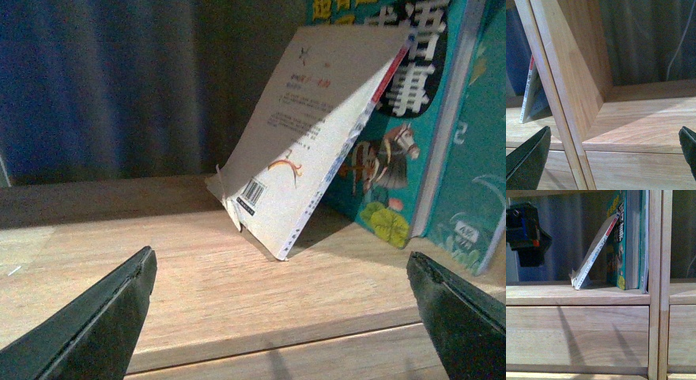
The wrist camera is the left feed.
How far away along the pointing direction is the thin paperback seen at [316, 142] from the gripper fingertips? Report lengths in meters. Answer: 0.168m
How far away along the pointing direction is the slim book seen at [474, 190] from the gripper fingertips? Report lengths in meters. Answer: 0.128m
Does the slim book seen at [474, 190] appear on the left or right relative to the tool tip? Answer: right
